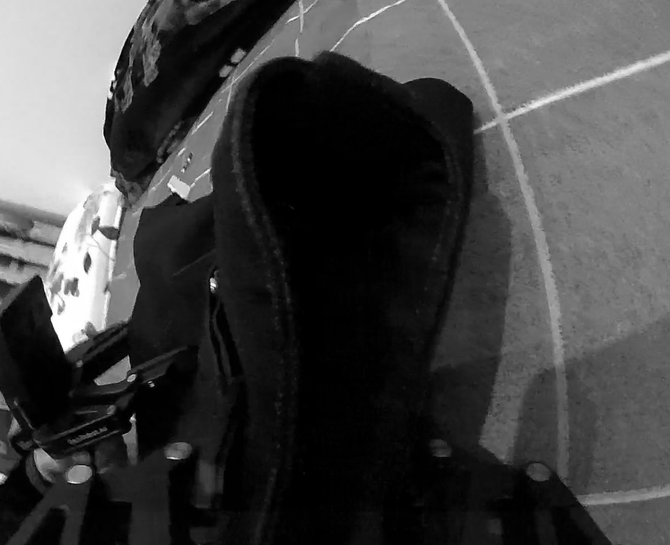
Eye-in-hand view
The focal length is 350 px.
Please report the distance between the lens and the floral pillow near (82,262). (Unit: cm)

Roughly 69.4 cm.

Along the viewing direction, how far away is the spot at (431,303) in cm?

Roughly 8.7 cm.

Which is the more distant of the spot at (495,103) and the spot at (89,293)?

The spot at (89,293).

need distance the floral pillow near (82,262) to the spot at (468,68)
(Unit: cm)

Roughly 89.1 cm.

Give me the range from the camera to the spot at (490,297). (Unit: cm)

Roughly 9.9 cm.

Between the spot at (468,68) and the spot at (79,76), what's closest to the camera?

The spot at (468,68).

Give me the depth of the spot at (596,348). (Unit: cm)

Roughly 7.1 cm.

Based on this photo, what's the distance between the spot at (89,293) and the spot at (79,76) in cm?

Roughly 50.4 cm.

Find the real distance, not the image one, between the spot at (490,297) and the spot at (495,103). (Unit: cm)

Roughly 7.3 cm.

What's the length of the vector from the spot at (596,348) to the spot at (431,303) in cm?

Roughly 5.0 cm.

